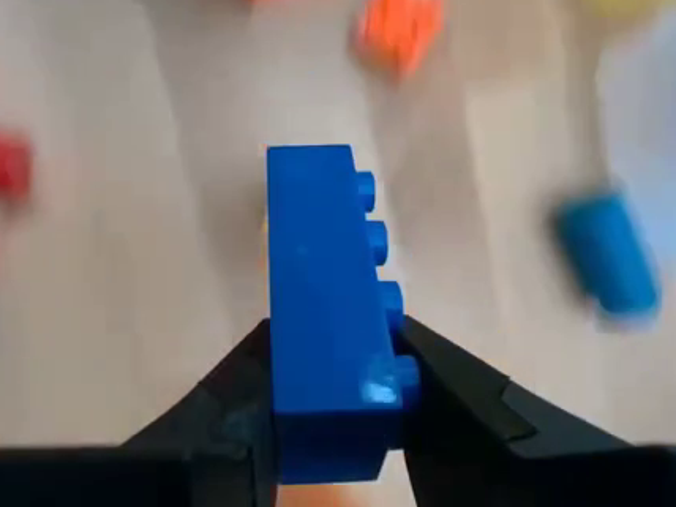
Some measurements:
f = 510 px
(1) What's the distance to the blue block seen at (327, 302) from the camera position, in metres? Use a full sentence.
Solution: The distance between the lens and the blue block seen at (327, 302) is 0.088 metres.
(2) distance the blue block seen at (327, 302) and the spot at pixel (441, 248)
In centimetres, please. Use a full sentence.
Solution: Going straight from the blue block seen at (327, 302) to the spot at pixel (441, 248) covers 19.3 centimetres.
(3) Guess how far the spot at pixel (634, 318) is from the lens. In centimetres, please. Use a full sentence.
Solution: The spot at pixel (634, 318) sits 26.8 centimetres from the camera.
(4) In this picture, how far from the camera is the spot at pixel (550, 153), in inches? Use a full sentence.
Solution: Seen from the camera, the spot at pixel (550, 153) lies at a depth of 10.9 inches.
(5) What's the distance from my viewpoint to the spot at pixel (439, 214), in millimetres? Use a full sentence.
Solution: From the viewpoint of this photo, the spot at pixel (439, 214) is 270 millimetres away.
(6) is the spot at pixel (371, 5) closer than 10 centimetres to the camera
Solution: no
